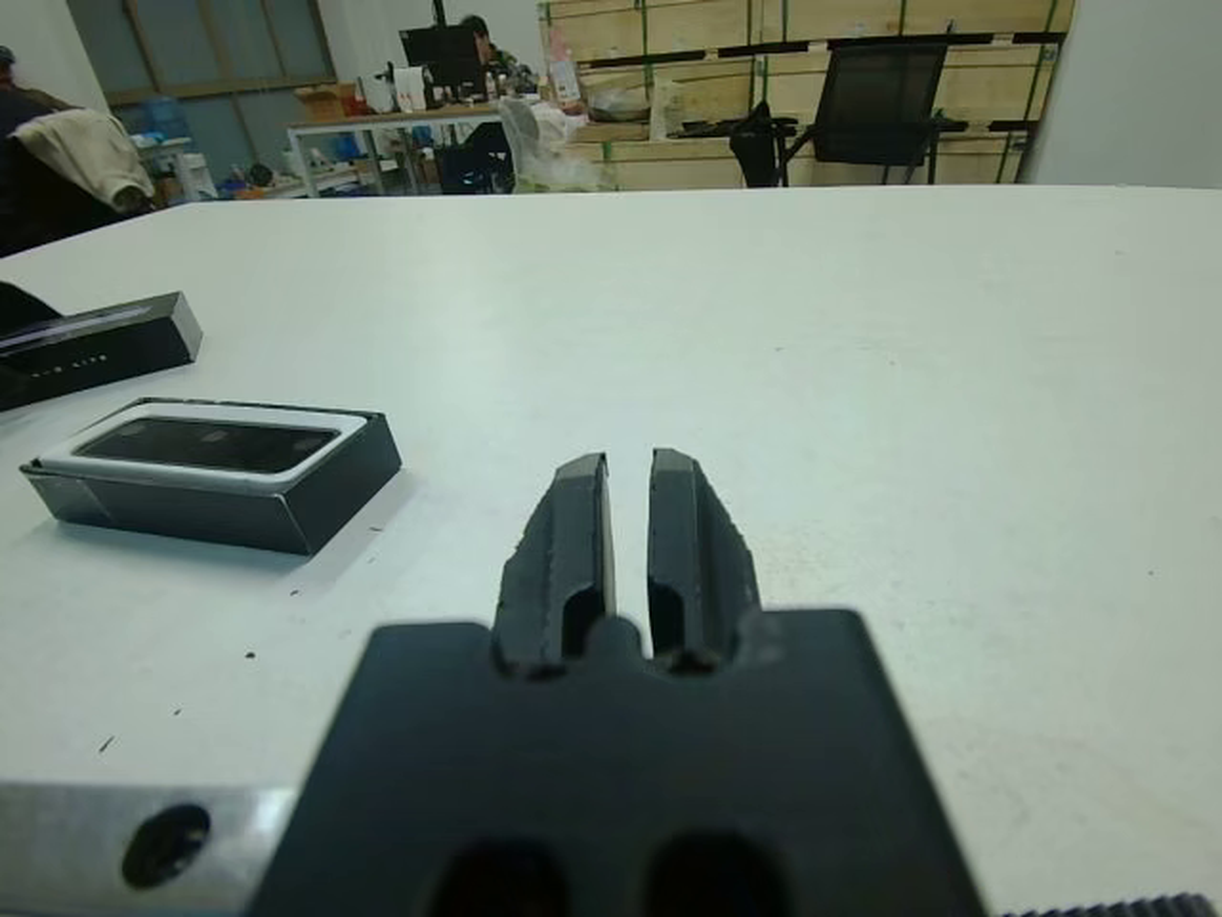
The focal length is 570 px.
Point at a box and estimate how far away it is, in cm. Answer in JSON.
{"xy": [212, 476], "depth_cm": 15.9}
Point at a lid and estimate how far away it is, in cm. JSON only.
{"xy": [96, 342], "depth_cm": 26.9}
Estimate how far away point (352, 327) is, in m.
0.322
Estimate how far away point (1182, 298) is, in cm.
28.5
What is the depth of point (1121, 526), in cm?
15.4
